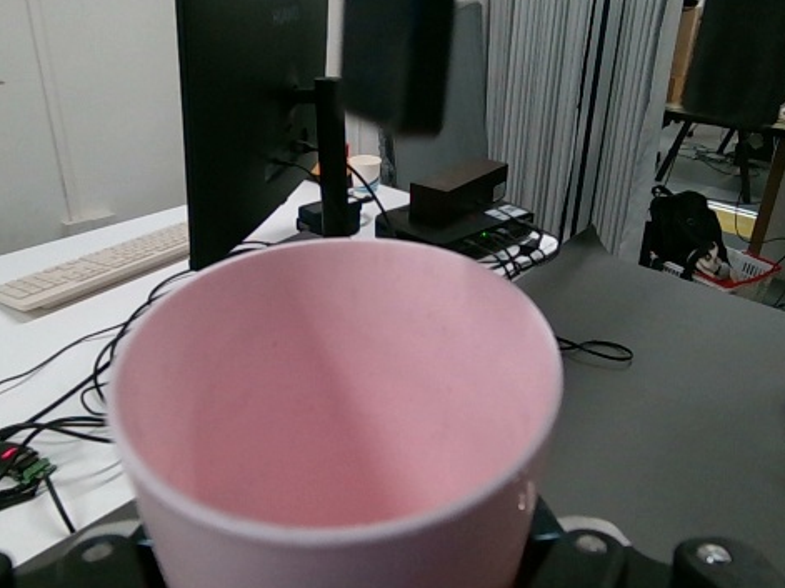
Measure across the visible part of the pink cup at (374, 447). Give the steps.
Physical span ~ 6.2 cm
Opposite edges: (119, 447), (544, 447)
Span in pixels = 544 - 119 = 425 px
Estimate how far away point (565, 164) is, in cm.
137.5
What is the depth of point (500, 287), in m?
0.127
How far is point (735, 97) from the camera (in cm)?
20.3
